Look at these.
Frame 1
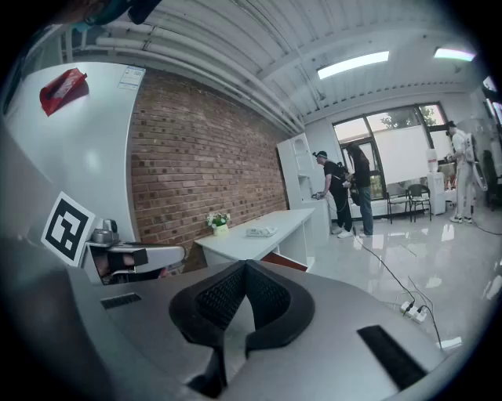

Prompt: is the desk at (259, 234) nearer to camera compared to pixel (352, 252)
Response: Yes

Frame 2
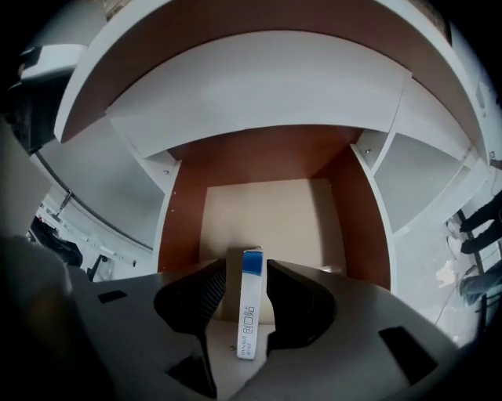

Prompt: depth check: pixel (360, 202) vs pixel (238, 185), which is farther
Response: Pixel (238, 185) lies farther out.

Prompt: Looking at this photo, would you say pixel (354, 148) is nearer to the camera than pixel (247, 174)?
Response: Yes

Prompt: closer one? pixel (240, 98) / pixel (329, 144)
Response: I'd say pixel (240, 98).

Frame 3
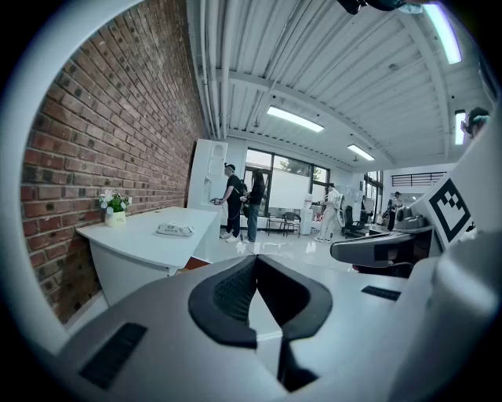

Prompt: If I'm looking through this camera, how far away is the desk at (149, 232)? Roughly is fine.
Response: It's roughly 49 cm from the lens.

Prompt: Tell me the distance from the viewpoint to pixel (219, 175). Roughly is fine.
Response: It's about 200 cm away.

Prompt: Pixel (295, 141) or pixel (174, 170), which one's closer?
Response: Going with pixel (174, 170).

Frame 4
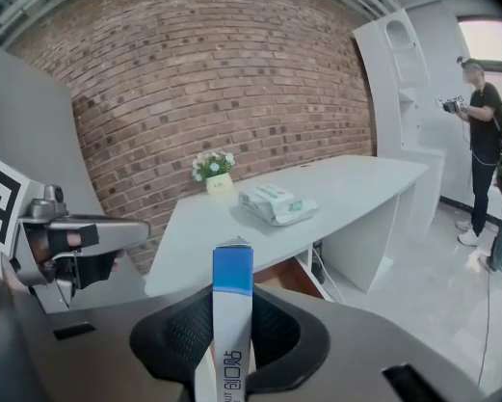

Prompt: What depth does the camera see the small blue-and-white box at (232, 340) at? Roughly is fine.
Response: 7 cm.

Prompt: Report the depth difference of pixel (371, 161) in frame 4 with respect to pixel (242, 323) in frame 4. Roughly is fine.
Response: It's 62 cm deeper.

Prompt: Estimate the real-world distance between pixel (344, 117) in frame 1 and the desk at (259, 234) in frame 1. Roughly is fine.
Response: Best guess: 360 cm.

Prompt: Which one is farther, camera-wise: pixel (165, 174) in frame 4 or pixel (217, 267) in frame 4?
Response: Pixel (165, 174) in frame 4.

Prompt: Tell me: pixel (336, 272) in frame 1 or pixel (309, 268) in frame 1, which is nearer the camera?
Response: Pixel (336, 272) in frame 1 is nearer.

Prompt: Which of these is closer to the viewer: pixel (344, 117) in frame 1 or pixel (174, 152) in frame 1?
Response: I'd say pixel (174, 152) in frame 1.

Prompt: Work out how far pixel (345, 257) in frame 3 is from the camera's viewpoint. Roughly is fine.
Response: It's 11 cm away.

